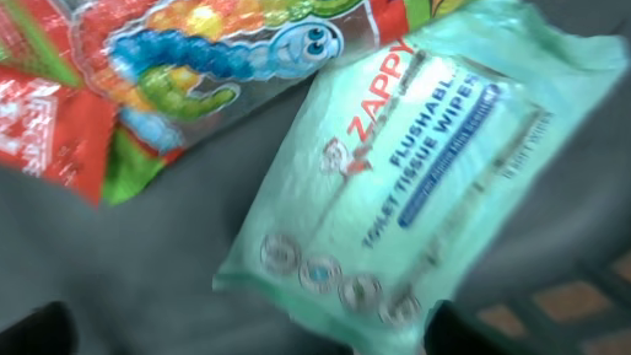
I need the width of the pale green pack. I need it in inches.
2.9
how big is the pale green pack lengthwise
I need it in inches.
4.7
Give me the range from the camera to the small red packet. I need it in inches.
4.4
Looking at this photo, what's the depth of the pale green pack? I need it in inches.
4.6
